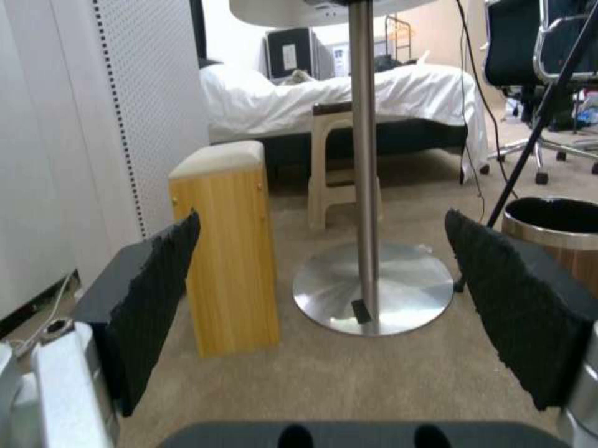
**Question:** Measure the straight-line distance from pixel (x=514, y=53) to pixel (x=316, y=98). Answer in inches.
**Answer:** ~45.8 inches

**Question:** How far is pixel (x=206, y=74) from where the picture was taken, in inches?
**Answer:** ~78.4 inches

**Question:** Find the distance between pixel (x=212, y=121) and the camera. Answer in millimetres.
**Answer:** ~2001 millimetres

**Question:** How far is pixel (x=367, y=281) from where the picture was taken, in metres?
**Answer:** ~1.034 metres

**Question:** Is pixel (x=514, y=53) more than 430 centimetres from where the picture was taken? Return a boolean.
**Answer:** false

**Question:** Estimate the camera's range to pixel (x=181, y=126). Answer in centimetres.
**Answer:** ~114.0 centimetres

